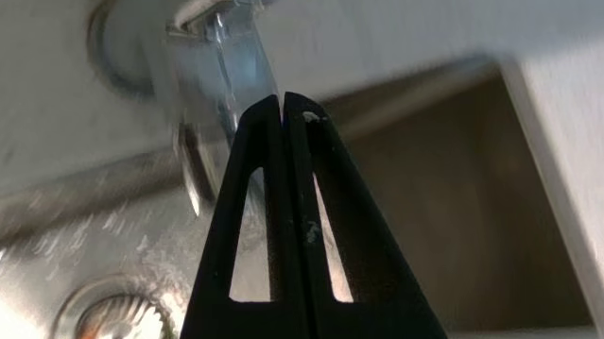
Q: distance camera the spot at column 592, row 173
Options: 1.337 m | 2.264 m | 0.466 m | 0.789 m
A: 0.466 m
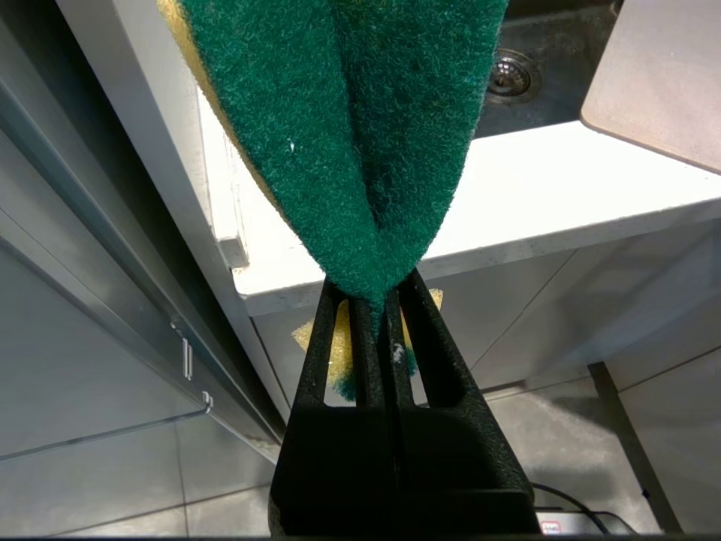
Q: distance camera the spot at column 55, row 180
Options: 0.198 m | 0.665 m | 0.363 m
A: 0.198 m
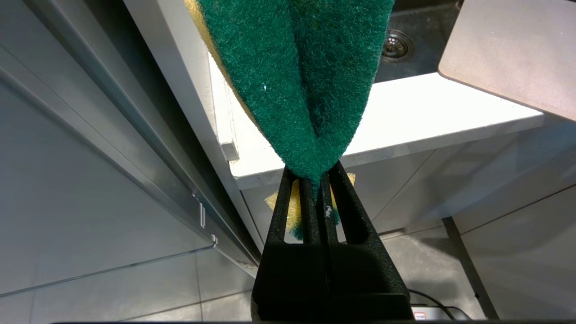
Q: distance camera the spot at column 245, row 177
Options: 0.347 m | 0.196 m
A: 0.347 m
